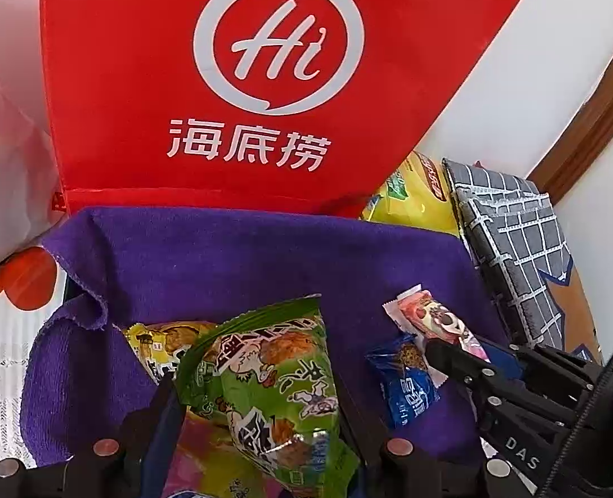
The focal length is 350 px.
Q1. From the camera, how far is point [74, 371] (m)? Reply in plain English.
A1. The camera is separated from point [74, 371] by 0.131 meters.

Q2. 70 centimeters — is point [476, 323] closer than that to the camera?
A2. yep

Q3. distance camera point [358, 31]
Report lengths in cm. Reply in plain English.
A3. The camera is separated from point [358, 31] by 14.7 centimeters.

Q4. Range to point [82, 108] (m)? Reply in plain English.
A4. Point [82, 108] is at a depth of 0.135 meters.

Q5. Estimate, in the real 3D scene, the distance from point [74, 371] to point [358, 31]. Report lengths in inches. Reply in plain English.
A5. Taking depth into account, point [74, 371] and point [358, 31] are 8.6 inches apart.

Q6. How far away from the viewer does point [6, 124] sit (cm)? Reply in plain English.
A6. From where the picture was taken, point [6, 124] is about 13.6 centimeters away.

